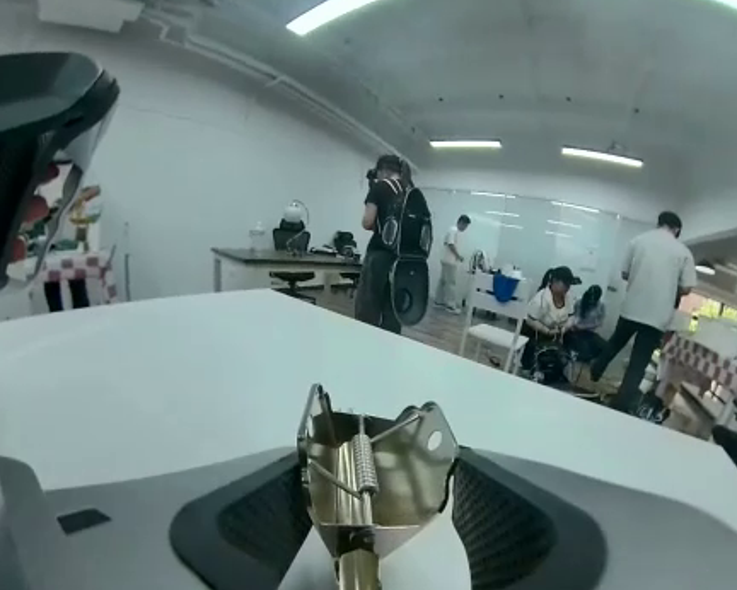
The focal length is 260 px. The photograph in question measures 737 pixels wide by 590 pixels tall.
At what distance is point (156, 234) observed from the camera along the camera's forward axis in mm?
2367

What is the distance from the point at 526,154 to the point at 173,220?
5732 millimetres

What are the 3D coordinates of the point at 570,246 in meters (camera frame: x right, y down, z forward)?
(3.642, -0.954, 3.894)

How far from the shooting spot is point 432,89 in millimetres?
3553

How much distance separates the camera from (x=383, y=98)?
11.179ft

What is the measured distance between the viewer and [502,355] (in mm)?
2469

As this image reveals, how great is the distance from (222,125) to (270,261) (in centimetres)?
244.8

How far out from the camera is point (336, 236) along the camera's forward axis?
14.630ft

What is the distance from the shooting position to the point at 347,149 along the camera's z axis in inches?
162.62

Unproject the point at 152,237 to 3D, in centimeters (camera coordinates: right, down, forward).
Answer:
(-234.4, -66.1, 234.7)

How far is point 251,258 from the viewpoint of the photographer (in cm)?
140.8

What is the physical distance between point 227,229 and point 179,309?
3069 mm

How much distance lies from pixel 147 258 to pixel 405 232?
2.738 metres

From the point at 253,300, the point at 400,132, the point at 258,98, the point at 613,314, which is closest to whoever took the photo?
the point at 253,300

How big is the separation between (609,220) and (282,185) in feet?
17.857

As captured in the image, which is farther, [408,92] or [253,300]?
[408,92]

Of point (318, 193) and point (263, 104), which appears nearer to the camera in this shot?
point (263, 104)

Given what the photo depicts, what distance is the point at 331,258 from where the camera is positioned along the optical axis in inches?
77.43

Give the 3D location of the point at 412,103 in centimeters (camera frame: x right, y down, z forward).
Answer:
(74.1, -349.3, 408.5)

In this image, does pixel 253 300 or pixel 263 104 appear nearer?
pixel 253 300

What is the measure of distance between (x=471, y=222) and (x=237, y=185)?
4.193 m

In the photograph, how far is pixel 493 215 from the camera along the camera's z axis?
4.661 meters

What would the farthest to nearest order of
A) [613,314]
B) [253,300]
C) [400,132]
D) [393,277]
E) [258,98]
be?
[400,132], [613,314], [258,98], [393,277], [253,300]
